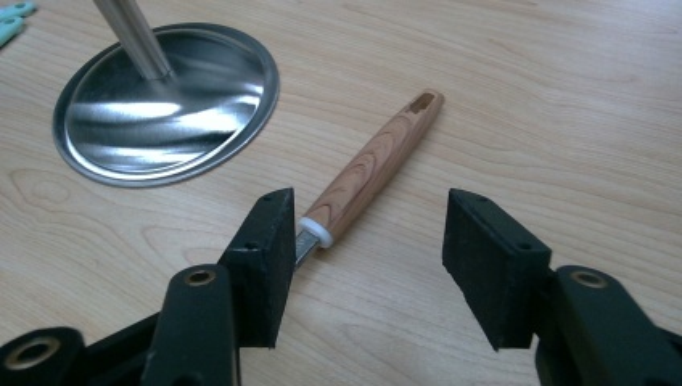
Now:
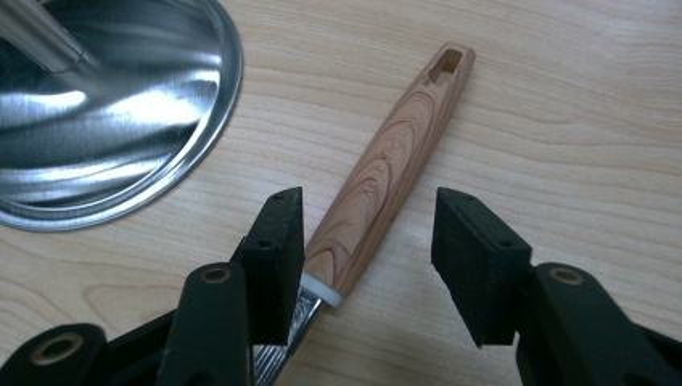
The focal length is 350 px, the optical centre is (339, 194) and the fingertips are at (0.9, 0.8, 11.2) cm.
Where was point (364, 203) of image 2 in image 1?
[355, 179]
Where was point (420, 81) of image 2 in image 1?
[403, 110]
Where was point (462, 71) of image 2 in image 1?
[433, 108]
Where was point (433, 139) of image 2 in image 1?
[408, 148]
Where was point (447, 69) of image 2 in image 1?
[424, 107]
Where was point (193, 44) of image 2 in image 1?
[244, 77]
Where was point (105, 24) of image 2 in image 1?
[184, 58]
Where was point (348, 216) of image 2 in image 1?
[343, 185]
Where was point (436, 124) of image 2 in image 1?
[411, 138]
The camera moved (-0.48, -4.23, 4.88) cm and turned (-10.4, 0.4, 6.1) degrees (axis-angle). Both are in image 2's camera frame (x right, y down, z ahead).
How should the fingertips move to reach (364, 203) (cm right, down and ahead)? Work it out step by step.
Match in image 1: (355, 179)
Lens distortion: small
Without the rotation = (355, 179) rotated by (10.4, -0.4, -6.1) degrees = (348, 113)
Shift in y = 113 - 203 = -90 px
Pixels from centre = 113 - 194 = -81 px
Depth = (focal length * move down - pixels from centre * move ahead) / shift = (350 * (-4.23) - (-81) * 4.88) / (-90) = (-1480.5 - (-395.28)) / (-90) = -1085.22 / (-90) = 12.1 cm
Right of the camera = (x - centre x) * depth / focal length = (364 - 339) * 12.1 / 350 = 0.9 cm
Down from the camera = (y - centre y) * depth / focal length = (203 - 194) * 12.1 / 350 = 0.3 cm
Offset = (right, down, depth) - fingertips = (0.9, 0.3, 12.1) - (0.9, 0.8, 11.2) = (0.0, -0.5, 0.9) cm
Between the fingers? maybe
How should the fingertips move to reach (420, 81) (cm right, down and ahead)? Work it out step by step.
Match in image 1: (403, 110)
Lens distortion: small
Without the rotation = (403, 110) rotated by (10.4, -0.4, -6.1) degrees = (391, 32)
Shift in y = 32 - 81 = -49 px
Pixels from centre = 32 - 194 = -162 px
Depth = (focal length * move down - pixels from centre * move ahead) / shift = (350 * (-4.23) - (-162) * 4.88) / (-49) = (-1480.5 - (-790.56)) / (-49) = -689.94 / (-49) = 14.1 cm
Right of the camera = (x - centre x) * depth / focal length = (420 - 339) * 14.1 / 350 = 3.3 cm
Down from the camera = (y - centre y) * depth / focal length = (81 - 194) * 14.1 / 350 = -4.6 cm
Offset = (right, down, depth) - fingertips = (3.3, -4.6, 14.1) - (0.9, 0.8, 11.2) = (2.4, -5.4, 2.9) cm
Between the fingers? no
